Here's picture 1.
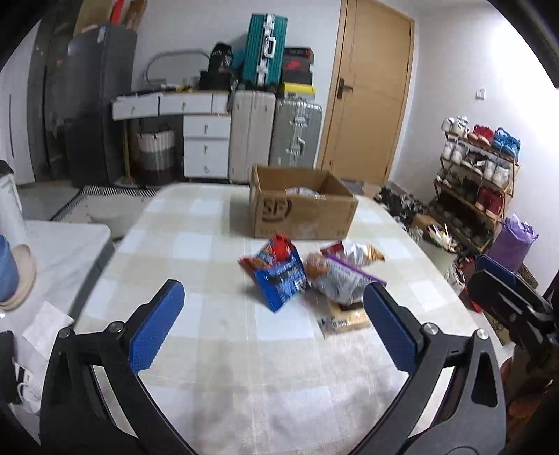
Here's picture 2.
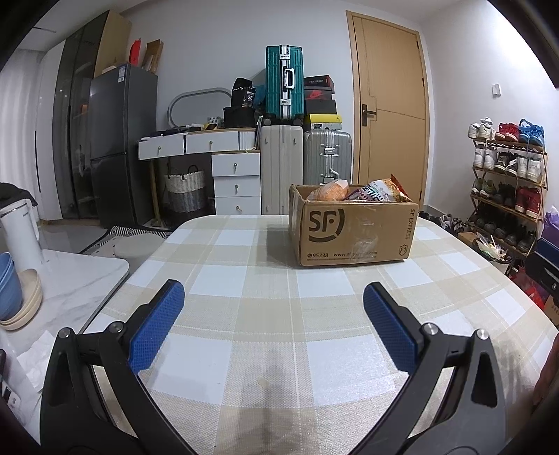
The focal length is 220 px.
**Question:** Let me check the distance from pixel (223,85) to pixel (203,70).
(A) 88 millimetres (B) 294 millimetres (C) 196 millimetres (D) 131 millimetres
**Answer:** B

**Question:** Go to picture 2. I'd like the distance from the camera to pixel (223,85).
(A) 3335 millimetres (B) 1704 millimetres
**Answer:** B

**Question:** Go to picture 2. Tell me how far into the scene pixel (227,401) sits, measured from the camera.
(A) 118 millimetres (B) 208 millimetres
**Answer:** A

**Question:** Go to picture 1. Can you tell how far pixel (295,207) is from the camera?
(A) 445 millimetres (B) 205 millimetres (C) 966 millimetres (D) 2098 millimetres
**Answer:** A

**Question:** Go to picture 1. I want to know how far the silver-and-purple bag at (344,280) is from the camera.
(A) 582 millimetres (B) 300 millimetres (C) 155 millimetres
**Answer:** B

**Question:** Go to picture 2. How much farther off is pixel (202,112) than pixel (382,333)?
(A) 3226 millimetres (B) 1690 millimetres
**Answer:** B

